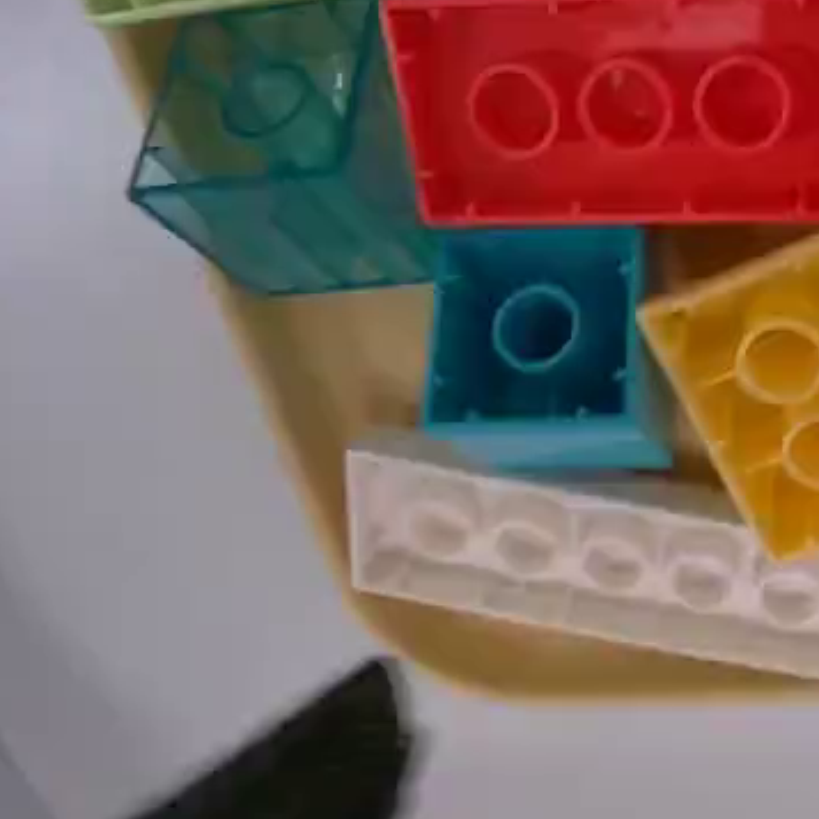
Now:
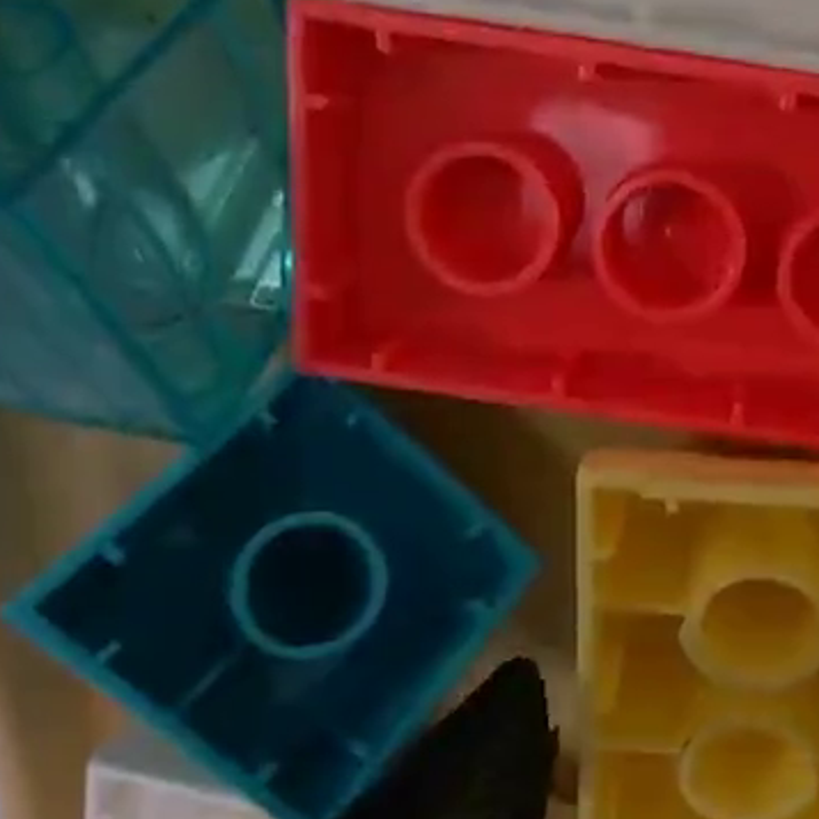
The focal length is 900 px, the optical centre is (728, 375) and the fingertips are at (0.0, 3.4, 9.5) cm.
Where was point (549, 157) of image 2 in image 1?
[543, 65]
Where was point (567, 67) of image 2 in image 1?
[541, 8]
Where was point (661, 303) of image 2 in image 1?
[630, 144]
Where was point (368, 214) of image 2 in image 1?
[446, 122]
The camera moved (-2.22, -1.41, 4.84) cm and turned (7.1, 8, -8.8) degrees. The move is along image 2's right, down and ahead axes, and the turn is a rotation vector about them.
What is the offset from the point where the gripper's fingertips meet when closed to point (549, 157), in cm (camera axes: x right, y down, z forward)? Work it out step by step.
Match in image 1: (543, 65)
Lens distortion: small
Without the rotation = (543, 65) rotated by (-7.1, -8, 8.8) degrees = (459, 143)
Parallax in x = 459 − 549 = -90 px
Pixels from centre = 459 − 728 = -269 px
Depth = (focal length × move right − pixels from centre × move ahead) / parallax = (900 × (-2.22) − (-269) × 4.84) / (-90) = (-1998 − (-1301.96)) / (-90) = -696.04 / (-90) = 7.7 cm
Right of the camera = (x − centre x) × depth / focal length = (549 − 728) × 7.7 / 900 = -1.5 cm
Down from the camera = (y − centre y) × depth / focal length = (157 − 375) × 7.7 / 900 = -1.9 cm
From the fingertips = (right, down, depth) − fingertips = (-1.5, -1.9, 7.7) − (0.0, 3.4, 9.5) = (-1.5, -5.3, -1.8) cm
Between the fingers? no
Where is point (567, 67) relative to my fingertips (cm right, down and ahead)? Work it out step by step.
Match in image 1: (541, 8)
Lens distortion: small
Without the rotation = (541, 8) rotated by (-7.1, -8, 8.8) degrees = (467, 89)
Parallax in x = 467 − 567 = -100 px
Pixels from centre = 467 − 728 = -261 px
Depth = (focal length × move right − pixels from centre × move ahead) / parallax = (900 × (-2.22) − (-261) × 4.84) / (-100) = (-1998 − (-1263.24)) / (-100) = -734.76 / (-100) = 7.3 cm
Right of the camera = (x − centre x) × depth / focal length = (567 − 728) × 7.3 / 900 = -1.3 cm
Down from the camera = (y − centre y) × depth / focal length = (67 − 375) × 7.3 / 900 = -2.5 cm
From the fingertips = (right, down, depth) − fingertips = (-1.3, -2.5, 7.3) − (0.0, 3.4, 9.5) = (-1.3, -5.9, -2.2) cm
Between the fingers? no
